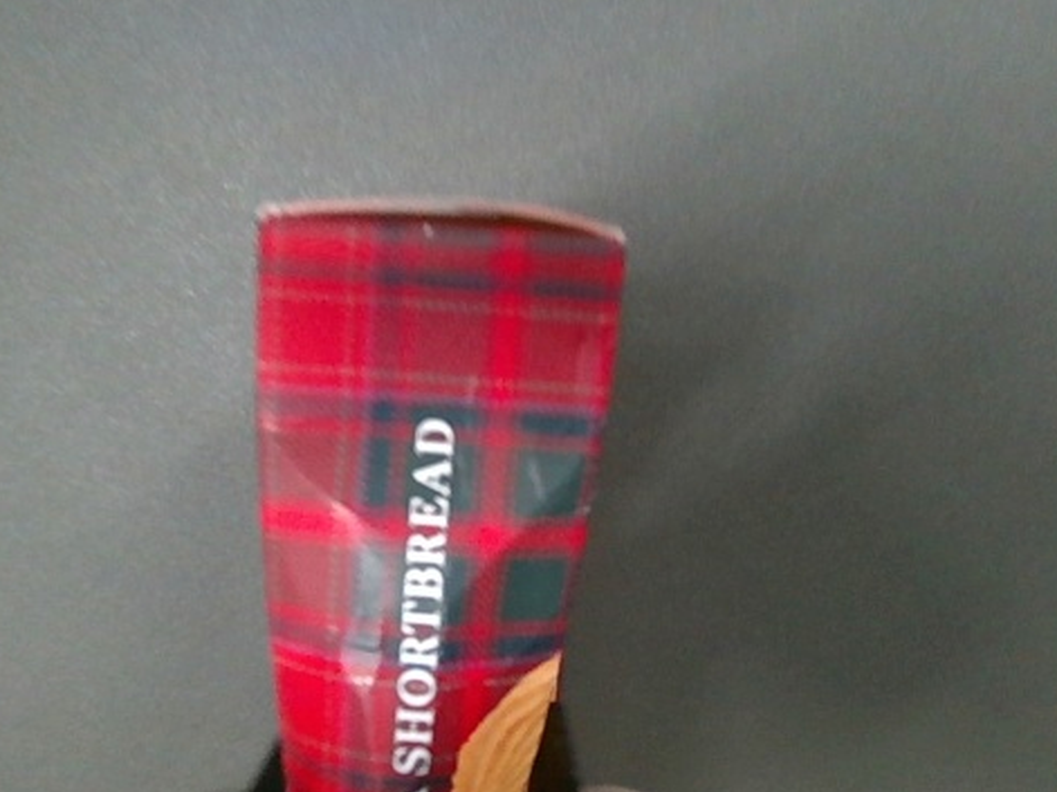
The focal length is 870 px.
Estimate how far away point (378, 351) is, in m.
0.100
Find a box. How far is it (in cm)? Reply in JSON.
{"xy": [434, 492], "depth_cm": 10.4}
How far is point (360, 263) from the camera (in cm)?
9.8
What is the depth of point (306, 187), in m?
0.188
